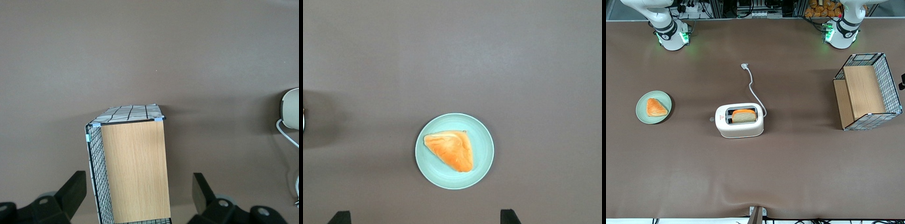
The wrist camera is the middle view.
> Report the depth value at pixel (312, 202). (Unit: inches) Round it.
26 inches.
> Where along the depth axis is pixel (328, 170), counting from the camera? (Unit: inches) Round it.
26 inches.
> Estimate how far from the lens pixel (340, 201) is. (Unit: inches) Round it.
26 inches.
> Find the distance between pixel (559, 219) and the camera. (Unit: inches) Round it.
27 inches.
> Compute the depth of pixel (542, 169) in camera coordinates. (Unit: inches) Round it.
27 inches.
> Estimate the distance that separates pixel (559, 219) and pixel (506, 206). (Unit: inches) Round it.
6 inches.
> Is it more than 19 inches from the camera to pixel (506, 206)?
Yep.
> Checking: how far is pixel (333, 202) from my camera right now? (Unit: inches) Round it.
26 inches.
